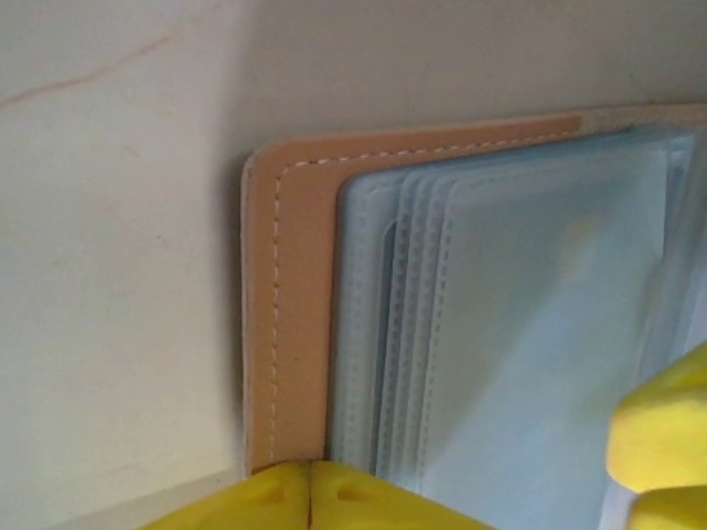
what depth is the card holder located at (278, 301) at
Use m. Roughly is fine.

0.08 m

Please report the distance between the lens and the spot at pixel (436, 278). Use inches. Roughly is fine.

3 in

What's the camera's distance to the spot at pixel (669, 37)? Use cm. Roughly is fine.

11 cm

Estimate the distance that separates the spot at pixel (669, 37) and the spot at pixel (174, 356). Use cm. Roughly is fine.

10 cm

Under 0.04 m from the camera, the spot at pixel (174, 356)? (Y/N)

N

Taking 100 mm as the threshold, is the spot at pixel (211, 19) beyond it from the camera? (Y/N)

N

